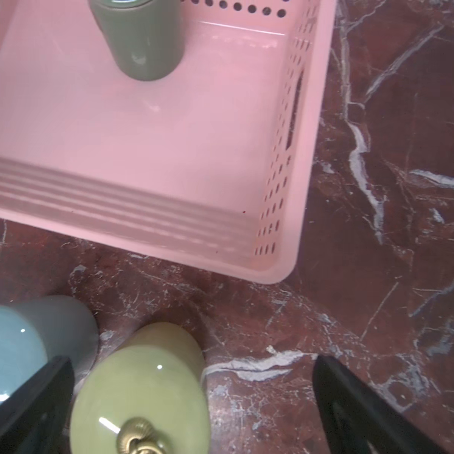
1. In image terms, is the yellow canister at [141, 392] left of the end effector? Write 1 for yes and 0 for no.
1
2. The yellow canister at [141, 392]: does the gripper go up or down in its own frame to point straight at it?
down
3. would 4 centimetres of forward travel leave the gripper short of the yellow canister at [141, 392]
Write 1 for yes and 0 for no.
0
